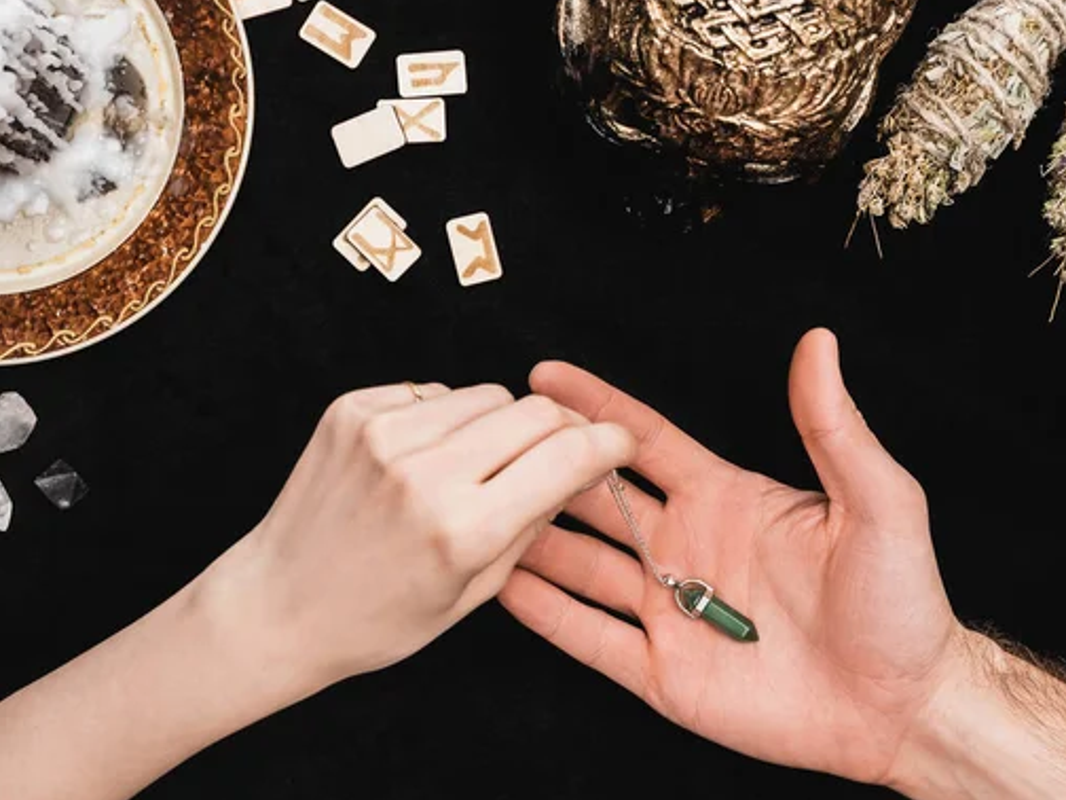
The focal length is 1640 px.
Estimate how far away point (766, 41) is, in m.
0.542
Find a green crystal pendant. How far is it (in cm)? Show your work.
Location: (713, 610)
Edge pixels: (673, 587), (758, 638)
Span in the image = √((758 - 673)² + (638 - 587)²) = 99 px
Actual span ≈ 3.6 cm
Depth = focal length × actual span / span in the image = 1640 × 3.6 / 99 = 59.6 cm
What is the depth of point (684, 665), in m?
0.620
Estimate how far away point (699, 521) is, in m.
0.628
